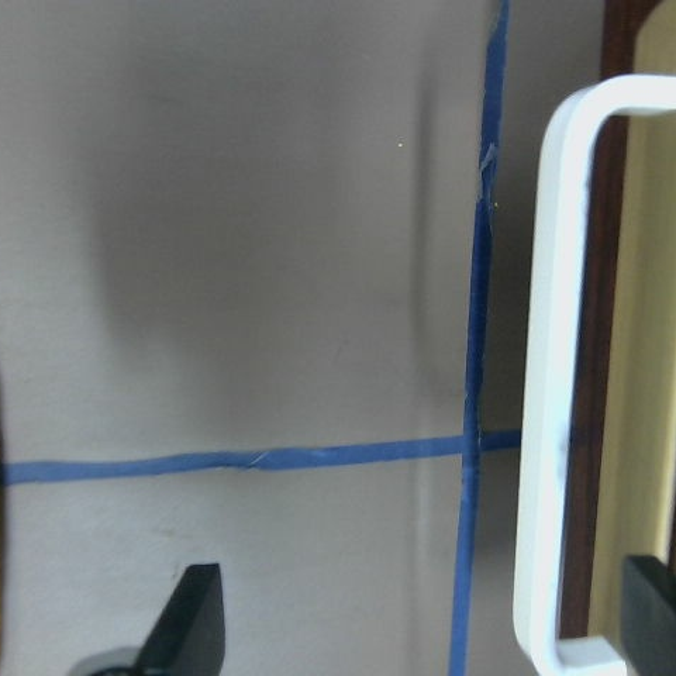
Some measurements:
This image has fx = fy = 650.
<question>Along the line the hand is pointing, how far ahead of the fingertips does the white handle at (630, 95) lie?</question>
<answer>Looks like 0.7 centimetres.</answer>
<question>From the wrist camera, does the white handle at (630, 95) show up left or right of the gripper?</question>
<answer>It's right for the white handle at (630, 95).</answer>
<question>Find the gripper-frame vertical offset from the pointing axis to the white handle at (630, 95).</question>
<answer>Shift 11.5 centimetres up.</answer>
